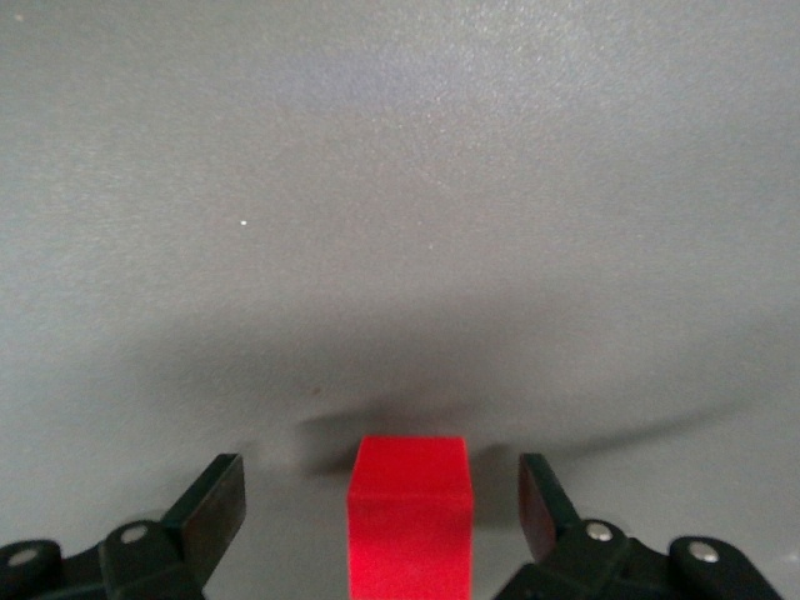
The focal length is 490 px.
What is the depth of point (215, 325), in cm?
15.9
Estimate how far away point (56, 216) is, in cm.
15.4
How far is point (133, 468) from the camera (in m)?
0.169
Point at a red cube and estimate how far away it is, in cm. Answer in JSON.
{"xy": [409, 496], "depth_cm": 12.6}
